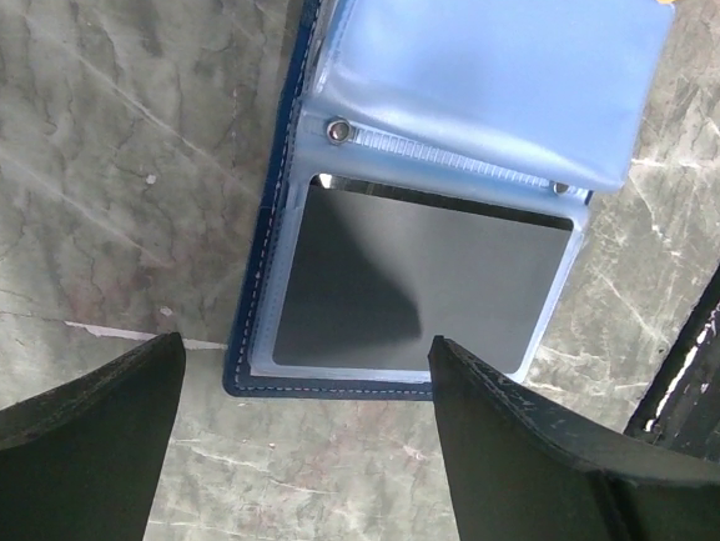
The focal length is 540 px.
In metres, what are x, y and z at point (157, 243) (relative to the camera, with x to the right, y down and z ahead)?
(-0.053, -0.007, 0.137)

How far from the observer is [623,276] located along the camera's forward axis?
7.77 inches

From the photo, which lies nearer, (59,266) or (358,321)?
(59,266)

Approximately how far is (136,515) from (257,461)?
0.213ft

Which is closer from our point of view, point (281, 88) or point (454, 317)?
point (281, 88)

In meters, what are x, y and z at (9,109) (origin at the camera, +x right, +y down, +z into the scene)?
(-0.078, -0.036, 0.115)

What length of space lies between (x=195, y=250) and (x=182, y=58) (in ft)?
0.16

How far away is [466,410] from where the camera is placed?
0.11 metres

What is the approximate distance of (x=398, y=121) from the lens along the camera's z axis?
135 millimetres

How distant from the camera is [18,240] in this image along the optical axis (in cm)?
12.5

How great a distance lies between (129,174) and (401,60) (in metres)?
0.07

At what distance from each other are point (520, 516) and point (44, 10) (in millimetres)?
133

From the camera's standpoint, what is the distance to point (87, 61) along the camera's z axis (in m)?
0.12

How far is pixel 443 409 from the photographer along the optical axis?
132 mm

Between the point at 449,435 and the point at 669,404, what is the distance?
155 mm

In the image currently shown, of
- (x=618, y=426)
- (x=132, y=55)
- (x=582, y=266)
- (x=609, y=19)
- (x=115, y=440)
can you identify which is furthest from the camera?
(x=618, y=426)

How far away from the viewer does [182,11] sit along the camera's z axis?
12.0 centimetres

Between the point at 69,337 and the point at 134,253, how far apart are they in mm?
30

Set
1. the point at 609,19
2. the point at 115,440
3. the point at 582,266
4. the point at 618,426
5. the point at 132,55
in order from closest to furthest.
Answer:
1. the point at 115,440
2. the point at 132,55
3. the point at 609,19
4. the point at 582,266
5. the point at 618,426

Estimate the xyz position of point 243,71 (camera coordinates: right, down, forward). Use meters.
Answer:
(-0.028, -0.048, 0.129)

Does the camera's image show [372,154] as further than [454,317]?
No

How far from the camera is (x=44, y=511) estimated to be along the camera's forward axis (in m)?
0.07

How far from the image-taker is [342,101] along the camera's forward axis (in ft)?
0.42
